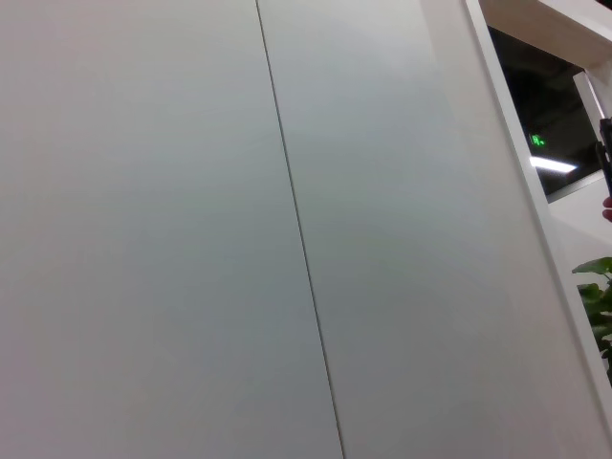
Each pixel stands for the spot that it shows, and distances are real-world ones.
As the crow flies, the point at 458,384 to the point at 557,329 is 35.2 cm.
The point at 541,146 lies at roughly 524.9 cm from the camera.
Out of the point at 538,117 and the point at 301,295, closest to the camera is the point at 301,295.
